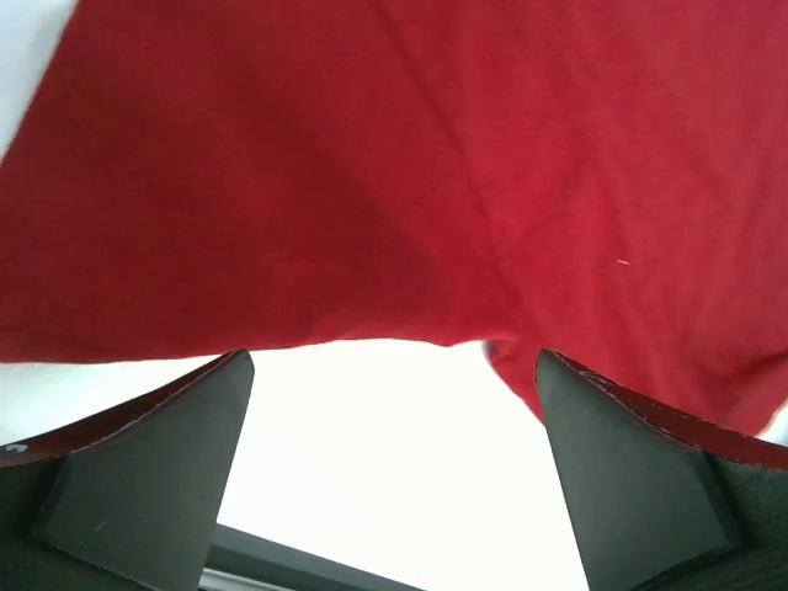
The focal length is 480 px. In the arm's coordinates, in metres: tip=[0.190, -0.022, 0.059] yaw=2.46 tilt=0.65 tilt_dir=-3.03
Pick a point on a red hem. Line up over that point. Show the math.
Red hem: pixel (371, 333)
Going straight down, the gripper lands at: (340, 317)
Gap right in the image ≈ 0.011 m
Gap up in the image ≈ -0.008 m
Image right, in the arm's axes = (cos(yaw), sin(yaw)) = (cos(2.46), sin(2.46)) = (-0.777, 0.630)
Image up, in the arm's axes = (-sin(yaw), cos(yaw)) = (-0.630, -0.777)
Move = gap right × image right + gap up × image up = 0.011 × (-0.777, 0.630) + (-0.008) × (-0.630, -0.777) = (-0.004, 0.013) m
New position = tip + move = (0.190, -0.022) + (-0.004, 0.013) = (0.186, -0.009) m
Length of the move = √((-0.004)² + 0.013²) = 0.014 m
Lined up to begin with (within 0.02 m)? 0.014 < 0.02, so yes
